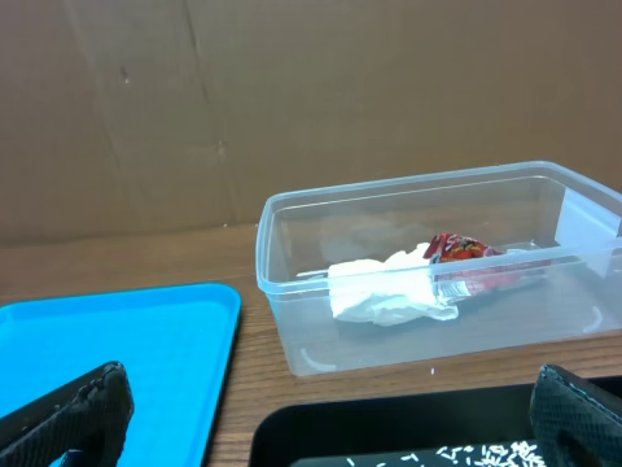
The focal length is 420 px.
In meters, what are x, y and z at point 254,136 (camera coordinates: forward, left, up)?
(0.591, 0.078, 0.135)

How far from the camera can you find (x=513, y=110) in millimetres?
560

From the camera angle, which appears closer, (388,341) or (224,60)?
(388,341)

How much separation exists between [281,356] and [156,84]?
15.78 inches

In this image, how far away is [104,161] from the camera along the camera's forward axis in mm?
618

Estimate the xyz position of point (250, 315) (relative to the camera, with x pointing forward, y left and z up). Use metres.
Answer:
(0.437, 0.061, -0.085)

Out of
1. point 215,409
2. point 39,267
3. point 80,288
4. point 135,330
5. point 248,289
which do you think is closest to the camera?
point 215,409

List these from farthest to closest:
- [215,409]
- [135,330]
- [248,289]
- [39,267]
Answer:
1. [39,267]
2. [248,289]
3. [135,330]
4. [215,409]

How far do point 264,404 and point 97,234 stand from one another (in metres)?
0.475

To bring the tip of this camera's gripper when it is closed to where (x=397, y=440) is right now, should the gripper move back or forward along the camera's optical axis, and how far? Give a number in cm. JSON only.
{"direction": "forward", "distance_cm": 17.7}

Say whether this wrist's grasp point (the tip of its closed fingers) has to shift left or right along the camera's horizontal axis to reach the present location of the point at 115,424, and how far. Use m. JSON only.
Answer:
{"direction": "left", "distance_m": 0.046}

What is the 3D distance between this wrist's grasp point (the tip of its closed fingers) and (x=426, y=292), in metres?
0.226

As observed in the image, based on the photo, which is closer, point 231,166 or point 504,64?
point 504,64

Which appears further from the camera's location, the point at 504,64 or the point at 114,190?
the point at 114,190

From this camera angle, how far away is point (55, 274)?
58.0 centimetres

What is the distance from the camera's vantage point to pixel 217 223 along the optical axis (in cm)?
65.7

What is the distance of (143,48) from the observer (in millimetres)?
543

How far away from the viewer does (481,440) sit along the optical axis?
10.58 inches

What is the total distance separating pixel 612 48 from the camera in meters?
0.519

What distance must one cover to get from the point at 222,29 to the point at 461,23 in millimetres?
300

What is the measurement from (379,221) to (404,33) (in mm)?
247

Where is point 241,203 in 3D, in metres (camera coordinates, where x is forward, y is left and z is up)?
(0.639, 0.103, 0.046)

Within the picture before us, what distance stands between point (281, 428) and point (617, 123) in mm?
600

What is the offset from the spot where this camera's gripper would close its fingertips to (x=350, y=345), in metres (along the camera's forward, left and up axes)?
(0.235, -0.027, -0.054)

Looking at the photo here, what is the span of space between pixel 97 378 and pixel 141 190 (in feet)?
1.956

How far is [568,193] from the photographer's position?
16.49 inches

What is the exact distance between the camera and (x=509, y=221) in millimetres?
477
